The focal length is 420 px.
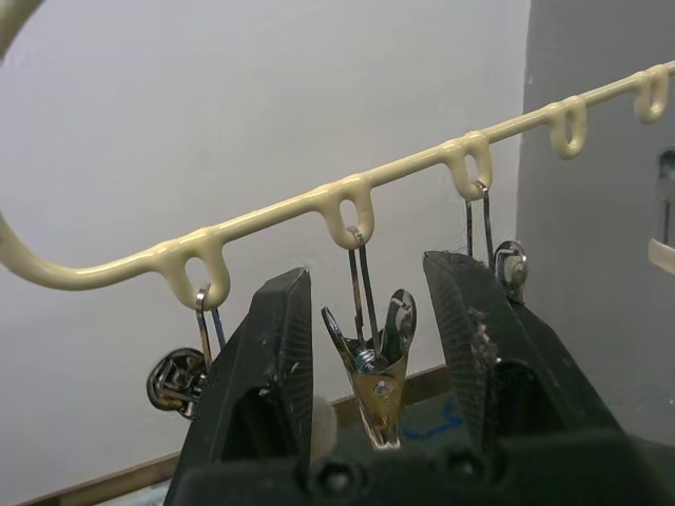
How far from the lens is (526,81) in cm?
82.2

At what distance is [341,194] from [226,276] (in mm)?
34

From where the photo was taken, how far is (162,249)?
0.093 m

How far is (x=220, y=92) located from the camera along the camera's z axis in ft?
2.234

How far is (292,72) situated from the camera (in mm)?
703

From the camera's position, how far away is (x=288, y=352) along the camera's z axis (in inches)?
2.88

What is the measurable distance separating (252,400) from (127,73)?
2.335ft

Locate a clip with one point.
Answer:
(371, 363)

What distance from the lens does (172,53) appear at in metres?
0.644

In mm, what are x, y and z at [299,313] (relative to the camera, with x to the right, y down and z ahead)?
(-10, 14, 93)

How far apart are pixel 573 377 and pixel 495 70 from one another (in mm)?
854

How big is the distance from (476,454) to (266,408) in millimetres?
32

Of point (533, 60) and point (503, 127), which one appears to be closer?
point (503, 127)

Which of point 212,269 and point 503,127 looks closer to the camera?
point 212,269

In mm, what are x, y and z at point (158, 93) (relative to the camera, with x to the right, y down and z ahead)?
(-292, -247, 657)

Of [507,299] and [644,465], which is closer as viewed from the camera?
[644,465]

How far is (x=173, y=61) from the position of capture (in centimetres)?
64.8

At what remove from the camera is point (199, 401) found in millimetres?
67
